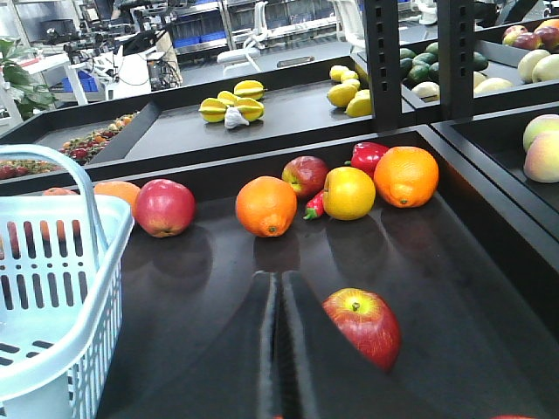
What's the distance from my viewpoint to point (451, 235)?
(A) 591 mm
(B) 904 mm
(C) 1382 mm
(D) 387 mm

A

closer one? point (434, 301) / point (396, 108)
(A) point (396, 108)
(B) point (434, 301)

B

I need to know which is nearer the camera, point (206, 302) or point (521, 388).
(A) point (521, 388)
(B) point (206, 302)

A

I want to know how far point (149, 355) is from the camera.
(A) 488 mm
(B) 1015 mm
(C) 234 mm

A

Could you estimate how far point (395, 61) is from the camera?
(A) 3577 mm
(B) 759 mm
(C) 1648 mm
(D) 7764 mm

B

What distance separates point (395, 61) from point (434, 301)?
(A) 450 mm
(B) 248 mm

A

